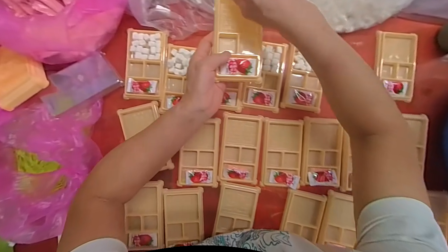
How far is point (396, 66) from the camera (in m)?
0.413
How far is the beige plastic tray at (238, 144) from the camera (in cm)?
41.2
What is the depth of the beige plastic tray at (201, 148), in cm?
41.6
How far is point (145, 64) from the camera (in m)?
0.405
